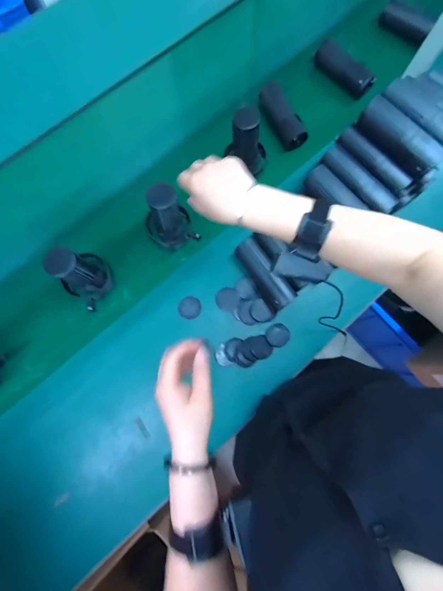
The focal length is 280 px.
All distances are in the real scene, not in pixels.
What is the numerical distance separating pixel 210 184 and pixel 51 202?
642mm

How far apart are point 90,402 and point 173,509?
1.531 feet

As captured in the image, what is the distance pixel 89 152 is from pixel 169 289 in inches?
20.37

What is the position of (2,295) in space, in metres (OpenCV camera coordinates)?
(-0.502, 0.000, 0.645)

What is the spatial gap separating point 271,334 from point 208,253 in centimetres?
24.3

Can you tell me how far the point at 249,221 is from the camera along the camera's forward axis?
1.169ft

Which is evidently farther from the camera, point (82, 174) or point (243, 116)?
point (82, 174)

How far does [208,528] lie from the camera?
309mm

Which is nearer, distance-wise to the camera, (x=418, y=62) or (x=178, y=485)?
(x=178, y=485)

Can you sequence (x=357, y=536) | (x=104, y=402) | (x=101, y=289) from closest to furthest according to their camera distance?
(x=357, y=536) → (x=101, y=289) → (x=104, y=402)

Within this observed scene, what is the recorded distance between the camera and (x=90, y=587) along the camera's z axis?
33.92 inches

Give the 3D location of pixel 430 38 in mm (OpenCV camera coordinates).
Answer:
(446, -549, 603)

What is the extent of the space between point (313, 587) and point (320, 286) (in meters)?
0.50

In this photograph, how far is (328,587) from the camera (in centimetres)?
17.7

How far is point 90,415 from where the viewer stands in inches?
27.59

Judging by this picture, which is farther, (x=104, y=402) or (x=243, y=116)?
(x=104, y=402)

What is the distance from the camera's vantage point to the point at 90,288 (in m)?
0.60

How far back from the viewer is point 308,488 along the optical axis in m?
0.23

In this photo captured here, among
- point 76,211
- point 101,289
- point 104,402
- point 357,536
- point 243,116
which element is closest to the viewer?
point 357,536

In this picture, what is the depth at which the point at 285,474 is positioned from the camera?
25.4 centimetres

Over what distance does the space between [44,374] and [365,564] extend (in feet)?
2.46

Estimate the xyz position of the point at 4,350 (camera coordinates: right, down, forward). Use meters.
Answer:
(-0.486, 0.124, 0.631)

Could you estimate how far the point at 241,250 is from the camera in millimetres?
608
